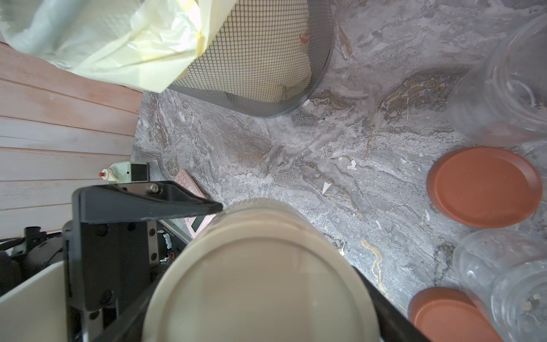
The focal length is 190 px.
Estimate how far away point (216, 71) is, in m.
0.200
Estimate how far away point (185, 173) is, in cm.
45.0
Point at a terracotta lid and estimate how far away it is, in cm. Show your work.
Location: (485, 189)
Edges: (484, 147), (484, 227)
Size in pixels = 227 - 147 = 80 px
True size ~ 8.1 cm
Distance from the camera = focal length * true size / size in pixels = 190 * 8.1 / 80 = 19.2 cm
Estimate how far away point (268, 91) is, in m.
0.269
